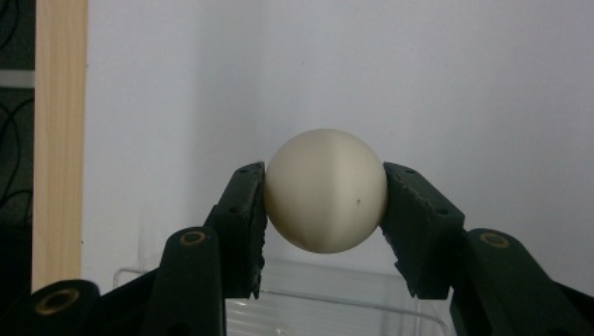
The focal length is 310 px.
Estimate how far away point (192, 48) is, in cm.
30.9
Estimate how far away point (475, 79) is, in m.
0.258
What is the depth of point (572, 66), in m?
0.243
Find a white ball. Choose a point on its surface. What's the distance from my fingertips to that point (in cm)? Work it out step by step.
Where the fingertips would meet: pixel (323, 188), depth ≈ 11.4 cm
White ball: pixel (324, 179), depth ≈ 7.7 cm
Ahead = object depth − fingertip depth = 7.7 − 11.4 = -3.7 cm
Right of the fingertips ≈ -0.3 cm
Down from the fingertips ≈ -0.4 cm
Straight-line distance = √(ahead² + right² + down²) = √((-3.7)² + (-0.3)² + (-0.4)²) = 3.7 cm
